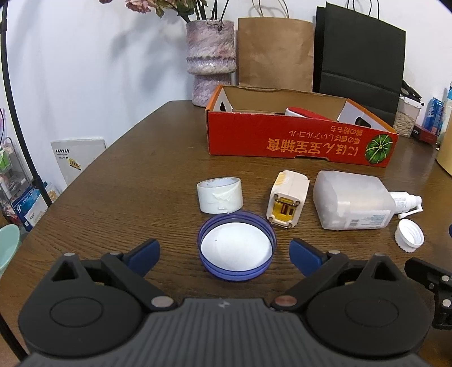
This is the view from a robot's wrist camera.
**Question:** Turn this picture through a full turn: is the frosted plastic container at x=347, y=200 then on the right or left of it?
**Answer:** right

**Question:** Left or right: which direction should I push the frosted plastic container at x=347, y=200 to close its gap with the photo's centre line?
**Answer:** left

